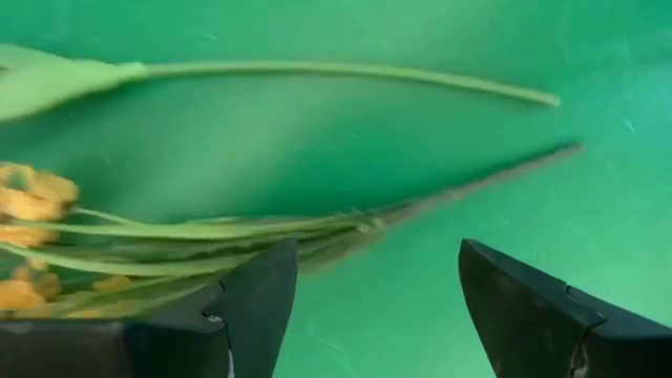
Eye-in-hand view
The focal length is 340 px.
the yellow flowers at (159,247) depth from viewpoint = 0.145m
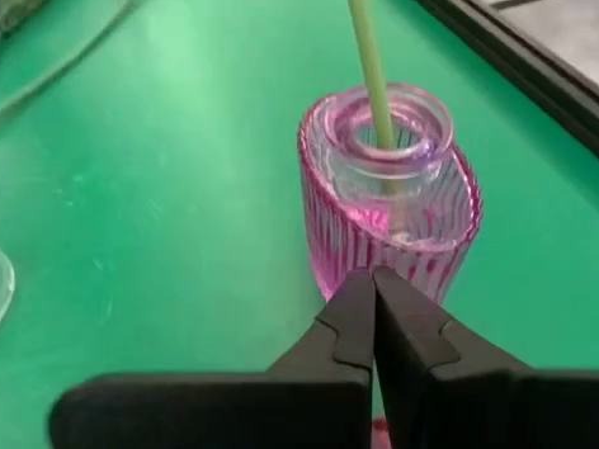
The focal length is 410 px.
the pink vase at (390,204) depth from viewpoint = 0.122m
